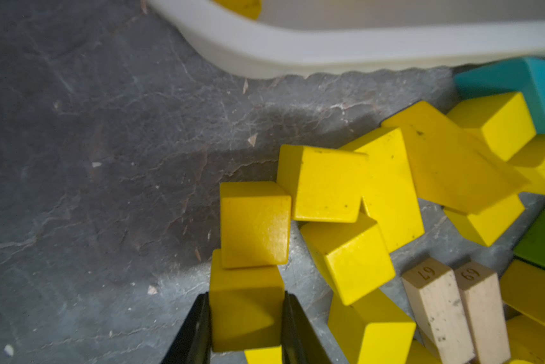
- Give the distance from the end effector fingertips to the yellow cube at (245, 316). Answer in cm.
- 1.4 cm
